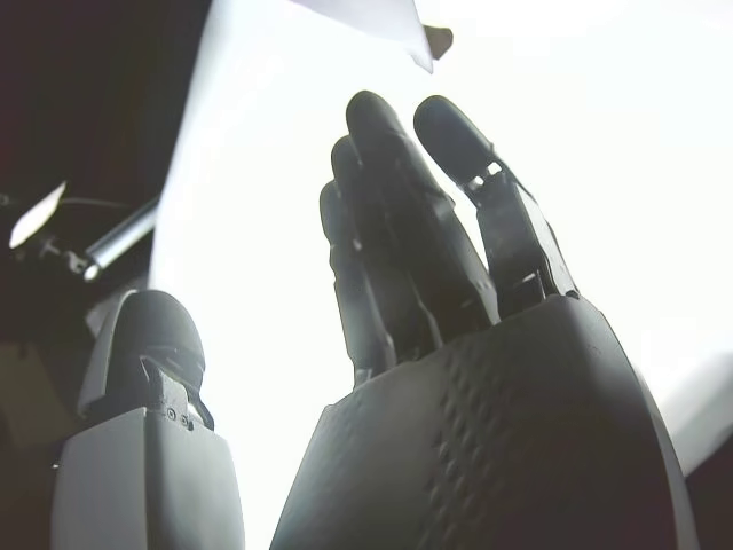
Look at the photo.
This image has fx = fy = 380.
> what depth is pixel x=166, y=219 at
[a] 0.745 metres
[b] 0.480 metres
[b] 0.480 metres
> How far away from the viewer does pixel x=695, y=69 sit?
[a] 0.046 metres
[b] 0.212 metres
[c] 0.455 metres
[d] 0.099 metres
[b] 0.212 metres
> Guess how far pixel x=698, y=81 is from the lens.
[a] 0.102 metres
[b] 0.915 metres
[c] 0.212 metres
[d] 0.441 metres
[c] 0.212 metres
